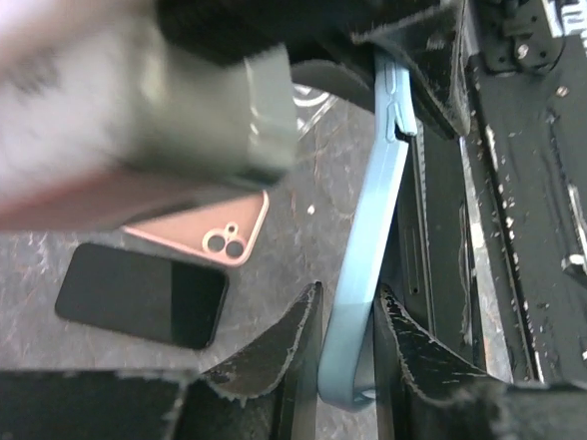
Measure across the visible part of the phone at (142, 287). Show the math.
True size ≈ 7.0 cm
Endpoints: (132, 335), (150, 256)
Size in pixels = √((150 - 132)² + (335 - 256)²) = 81 px
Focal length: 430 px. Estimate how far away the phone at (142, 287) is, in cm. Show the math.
Depth = focal length · true size / size in pixels = 430 · 7.0 / 81 = 37.2 cm
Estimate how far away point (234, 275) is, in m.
0.39
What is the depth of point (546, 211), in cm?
38.6
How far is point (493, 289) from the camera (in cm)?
37.5
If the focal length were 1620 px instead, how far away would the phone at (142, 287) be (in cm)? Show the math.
Depth = focal length · true size / size in pixels = 1620 · 7.0 / 81 = 140.0 cm
